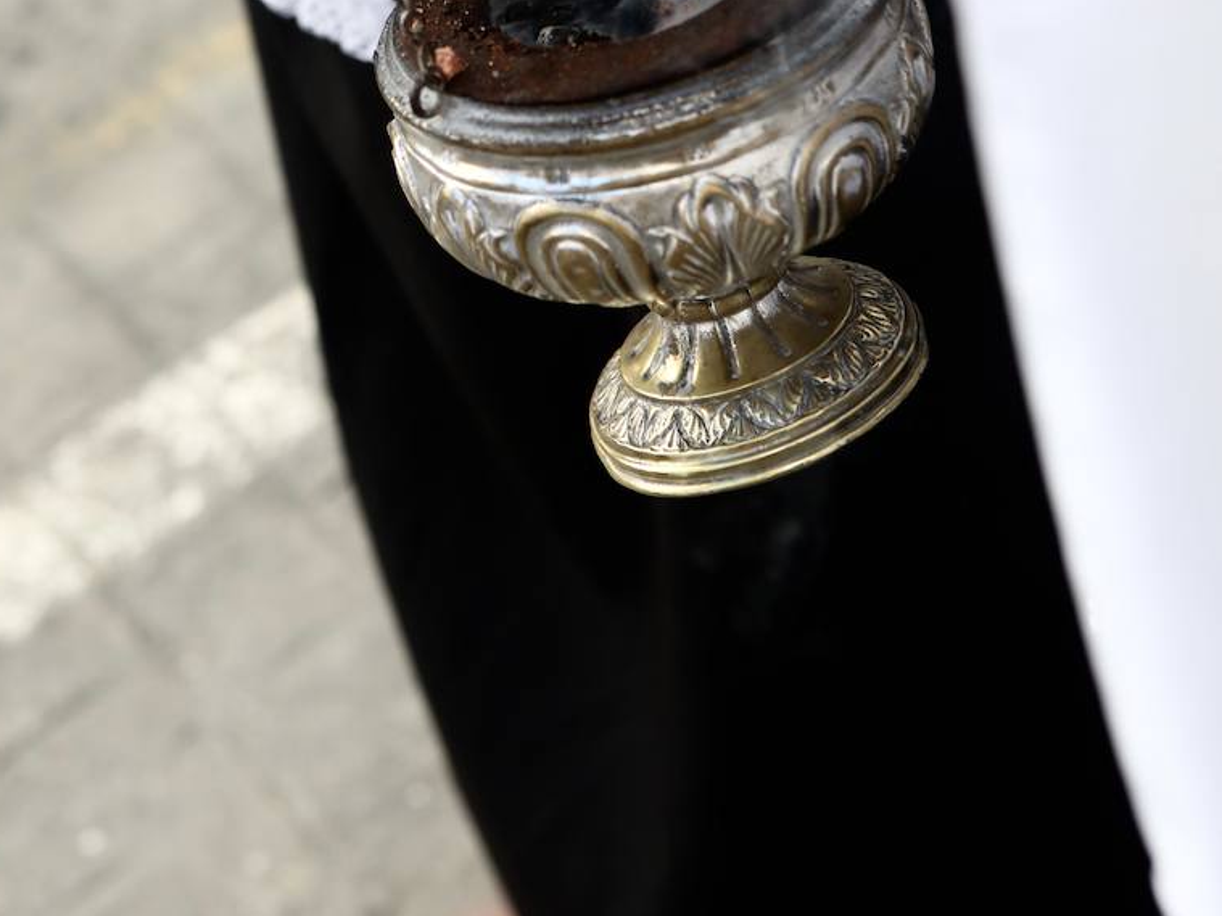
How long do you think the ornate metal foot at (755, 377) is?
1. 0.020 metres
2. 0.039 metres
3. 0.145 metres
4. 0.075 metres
4. 0.075 metres
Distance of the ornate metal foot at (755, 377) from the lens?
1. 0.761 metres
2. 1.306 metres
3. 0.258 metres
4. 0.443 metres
1. 0.761 metres
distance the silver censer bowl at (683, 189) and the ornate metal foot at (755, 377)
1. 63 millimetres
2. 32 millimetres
1. 63 millimetres
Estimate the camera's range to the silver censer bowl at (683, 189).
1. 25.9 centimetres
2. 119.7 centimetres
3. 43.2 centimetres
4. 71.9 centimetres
4. 71.9 centimetres
